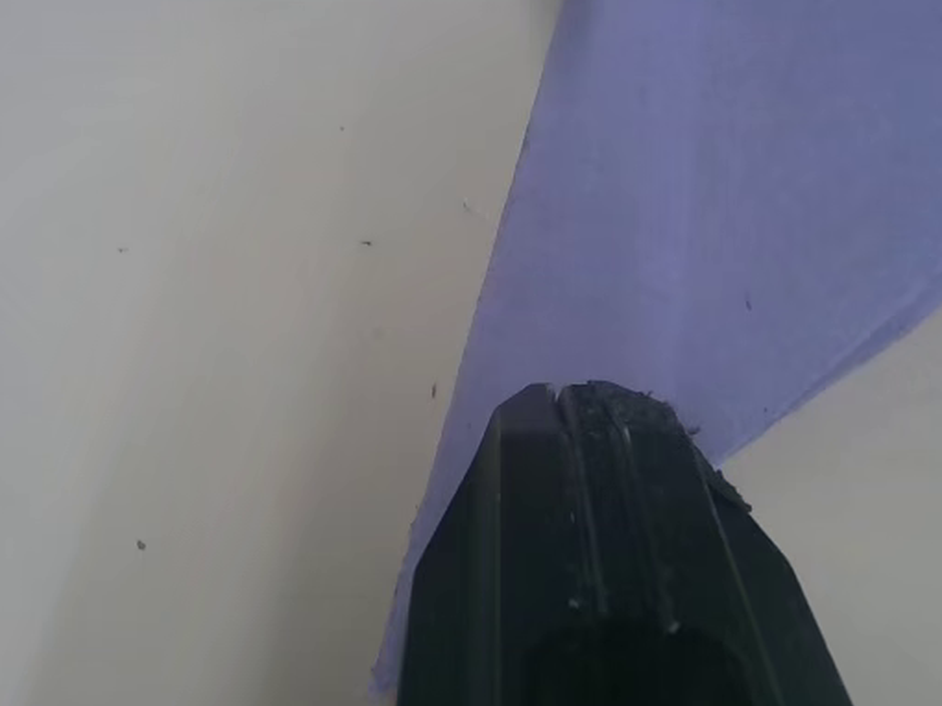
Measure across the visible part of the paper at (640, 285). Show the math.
Physical size ~ 5.7 cm
Edges: (495, 244), (874, 352)
Size in pixels = sqrt((874 - 495)**2 + (352 - 244)**2) = 394 px
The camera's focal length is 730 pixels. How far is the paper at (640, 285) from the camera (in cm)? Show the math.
Depth = focal length * physical size / size in pixels = 730 * 5.7 / 394 = 10.6 cm
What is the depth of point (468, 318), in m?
0.115
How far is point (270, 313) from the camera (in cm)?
12.0
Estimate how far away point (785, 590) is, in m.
0.062
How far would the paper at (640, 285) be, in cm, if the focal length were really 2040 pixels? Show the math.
Depth = focal length * physical size / size in pixels = 2040 * 5.7 / 394 = 29.5 cm
